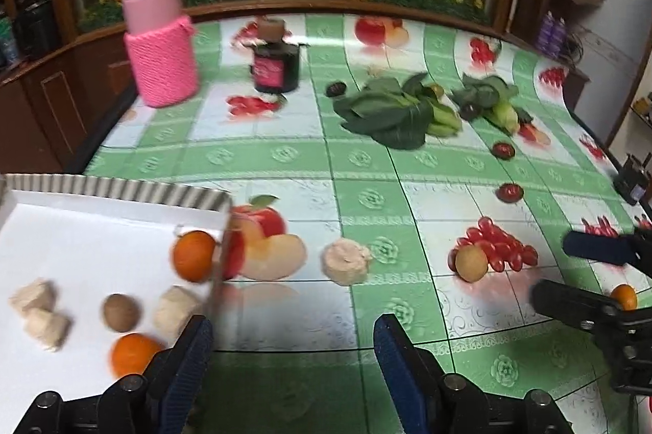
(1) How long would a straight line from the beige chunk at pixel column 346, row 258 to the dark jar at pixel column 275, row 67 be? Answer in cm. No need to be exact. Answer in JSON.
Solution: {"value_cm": 25}
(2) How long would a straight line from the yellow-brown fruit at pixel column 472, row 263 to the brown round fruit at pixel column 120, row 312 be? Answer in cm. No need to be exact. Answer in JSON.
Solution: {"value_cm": 22}
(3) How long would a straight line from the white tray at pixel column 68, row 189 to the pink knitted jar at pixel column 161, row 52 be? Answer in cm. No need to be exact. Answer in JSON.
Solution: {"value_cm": 19}
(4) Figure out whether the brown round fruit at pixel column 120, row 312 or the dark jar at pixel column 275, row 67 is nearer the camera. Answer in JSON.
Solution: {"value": "brown round fruit"}
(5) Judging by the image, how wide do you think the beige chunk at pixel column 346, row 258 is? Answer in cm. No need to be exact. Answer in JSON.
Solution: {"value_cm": 3}
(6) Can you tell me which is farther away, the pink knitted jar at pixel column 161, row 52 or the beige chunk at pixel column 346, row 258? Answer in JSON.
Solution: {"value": "pink knitted jar"}
